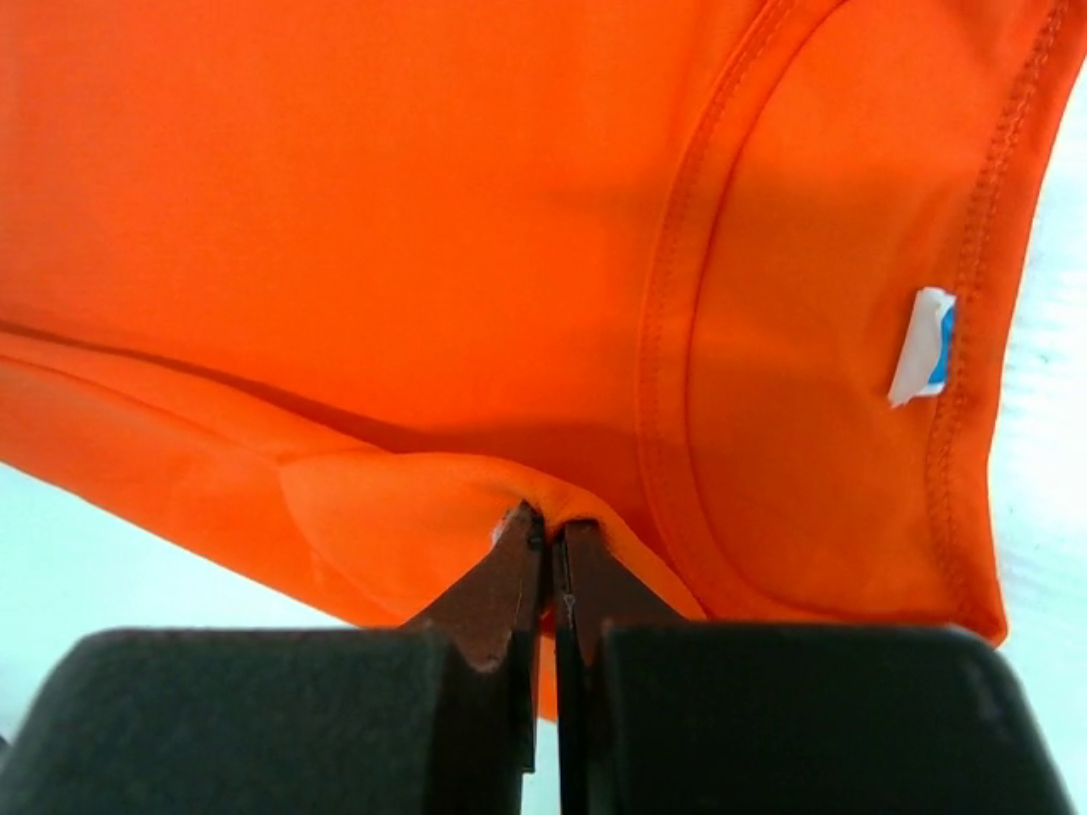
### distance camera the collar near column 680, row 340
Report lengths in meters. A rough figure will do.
0.19 meters

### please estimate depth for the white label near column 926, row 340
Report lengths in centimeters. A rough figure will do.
16 centimeters

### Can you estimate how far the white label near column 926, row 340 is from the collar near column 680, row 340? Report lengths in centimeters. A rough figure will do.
6 centimeters

